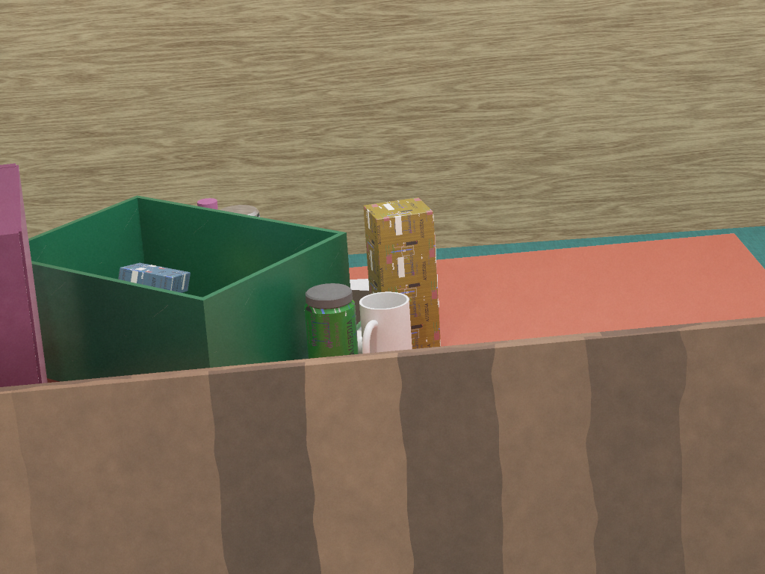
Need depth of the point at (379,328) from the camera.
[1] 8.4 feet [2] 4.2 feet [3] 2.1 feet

1

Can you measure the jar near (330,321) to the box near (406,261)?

0.5 feet.

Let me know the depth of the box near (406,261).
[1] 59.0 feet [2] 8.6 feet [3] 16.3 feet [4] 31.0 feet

2

